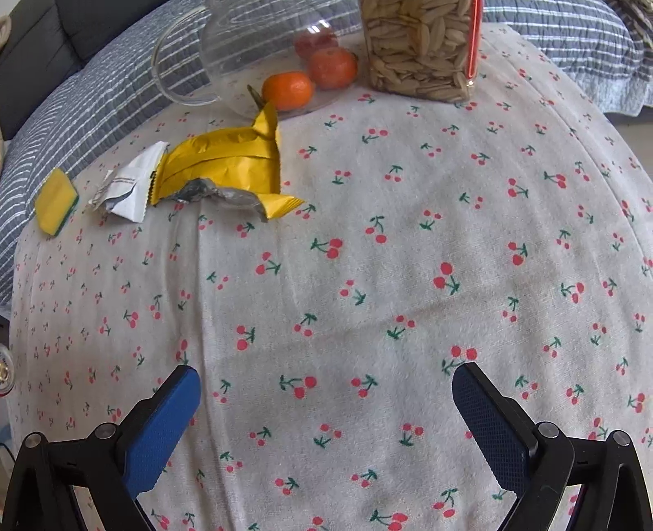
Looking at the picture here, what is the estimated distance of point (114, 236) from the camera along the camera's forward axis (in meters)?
0.218

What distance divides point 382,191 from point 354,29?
0.191m

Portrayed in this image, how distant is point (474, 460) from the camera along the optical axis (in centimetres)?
11.2

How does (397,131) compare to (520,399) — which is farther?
(397,131)

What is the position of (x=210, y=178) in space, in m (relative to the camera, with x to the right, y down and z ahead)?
(-0.075, -0.062, 0.177)

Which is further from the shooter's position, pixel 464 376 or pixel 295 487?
pixel 295 487

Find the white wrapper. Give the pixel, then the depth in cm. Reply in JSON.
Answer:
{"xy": [130, 184], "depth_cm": 20.8}

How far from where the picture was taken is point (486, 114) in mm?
177

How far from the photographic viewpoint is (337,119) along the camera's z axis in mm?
198

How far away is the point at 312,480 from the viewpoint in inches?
4.88

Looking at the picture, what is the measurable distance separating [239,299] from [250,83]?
0.512 feet

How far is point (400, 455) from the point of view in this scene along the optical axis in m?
0.121

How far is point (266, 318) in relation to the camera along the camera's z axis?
15.8cm

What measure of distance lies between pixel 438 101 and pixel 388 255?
0.135 metres

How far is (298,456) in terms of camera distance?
0.130 metres

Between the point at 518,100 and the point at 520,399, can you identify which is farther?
the point at 518,100

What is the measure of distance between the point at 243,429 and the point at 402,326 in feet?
0.324

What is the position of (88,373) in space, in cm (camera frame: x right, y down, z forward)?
(-19.7, 8.1, 18.0)
